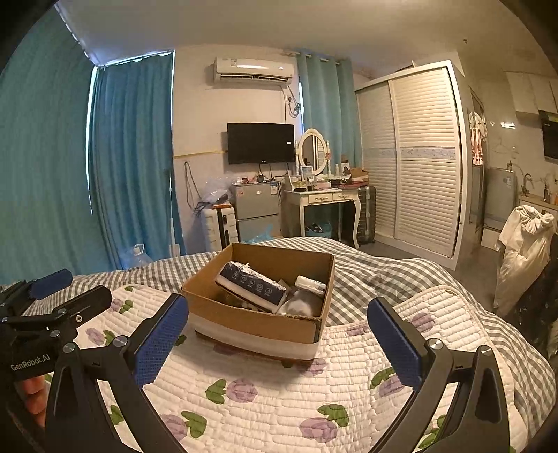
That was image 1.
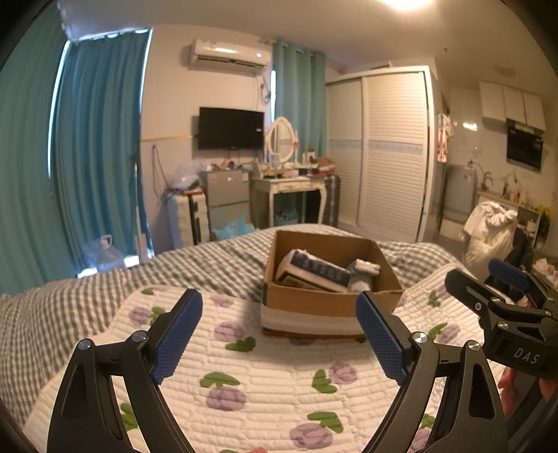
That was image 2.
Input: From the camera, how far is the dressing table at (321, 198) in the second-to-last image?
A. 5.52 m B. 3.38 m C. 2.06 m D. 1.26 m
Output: C.
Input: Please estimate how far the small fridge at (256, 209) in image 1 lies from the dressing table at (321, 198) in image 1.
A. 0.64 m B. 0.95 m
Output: A.
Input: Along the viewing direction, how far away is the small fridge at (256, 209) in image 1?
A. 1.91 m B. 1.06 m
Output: A.
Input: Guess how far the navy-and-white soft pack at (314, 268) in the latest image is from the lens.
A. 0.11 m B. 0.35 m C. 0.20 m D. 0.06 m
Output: B.
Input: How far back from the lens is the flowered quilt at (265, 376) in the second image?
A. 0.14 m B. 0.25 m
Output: B.
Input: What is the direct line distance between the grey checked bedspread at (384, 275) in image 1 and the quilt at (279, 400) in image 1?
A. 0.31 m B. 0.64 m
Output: A.
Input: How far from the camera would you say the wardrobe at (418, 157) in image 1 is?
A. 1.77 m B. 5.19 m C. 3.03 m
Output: A.
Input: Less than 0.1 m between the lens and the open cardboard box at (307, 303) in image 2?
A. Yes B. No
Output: B.
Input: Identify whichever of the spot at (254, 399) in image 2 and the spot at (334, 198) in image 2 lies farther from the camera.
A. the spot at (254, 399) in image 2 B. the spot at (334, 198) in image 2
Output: B.
